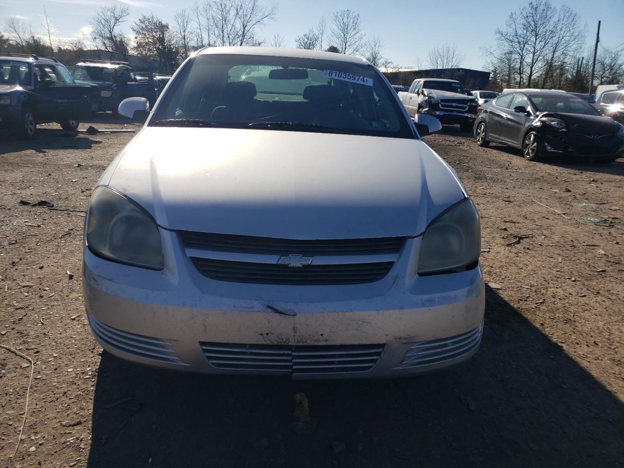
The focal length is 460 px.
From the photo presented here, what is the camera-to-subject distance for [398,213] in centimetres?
190

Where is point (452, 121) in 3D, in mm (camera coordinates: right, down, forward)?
(4720, -3801, 15570)

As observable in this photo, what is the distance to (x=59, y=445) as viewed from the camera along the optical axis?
1.82 metres

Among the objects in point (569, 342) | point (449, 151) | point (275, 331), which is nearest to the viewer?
point (275, 331)

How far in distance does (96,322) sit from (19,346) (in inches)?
35.4

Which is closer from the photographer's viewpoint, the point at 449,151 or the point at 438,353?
the point at 438,353

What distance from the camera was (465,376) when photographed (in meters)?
2.40

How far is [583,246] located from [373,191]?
355 cm

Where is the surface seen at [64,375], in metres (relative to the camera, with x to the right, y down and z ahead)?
(-1.21, 0.69, 2.25)

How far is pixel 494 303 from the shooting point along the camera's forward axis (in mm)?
3248

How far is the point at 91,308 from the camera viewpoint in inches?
73.5

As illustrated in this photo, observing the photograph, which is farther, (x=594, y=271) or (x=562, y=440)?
(x=594, y=271)

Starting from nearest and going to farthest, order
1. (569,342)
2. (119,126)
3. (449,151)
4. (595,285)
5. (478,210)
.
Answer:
(569,342), (595,285), (478,210), (449,151), (119,126)

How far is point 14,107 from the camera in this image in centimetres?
932

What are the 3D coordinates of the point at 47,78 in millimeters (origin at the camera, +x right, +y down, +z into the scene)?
(-6091, -3587, 10648)

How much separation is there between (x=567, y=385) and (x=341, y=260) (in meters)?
1.50

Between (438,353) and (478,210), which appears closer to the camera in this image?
(438,353)

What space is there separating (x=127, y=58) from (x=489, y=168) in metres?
55.8

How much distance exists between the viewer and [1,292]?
10.1 feet

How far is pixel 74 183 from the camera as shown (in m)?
6.33

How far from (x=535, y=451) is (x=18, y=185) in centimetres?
649

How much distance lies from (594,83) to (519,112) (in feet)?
119

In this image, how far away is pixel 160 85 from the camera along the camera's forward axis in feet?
56.7
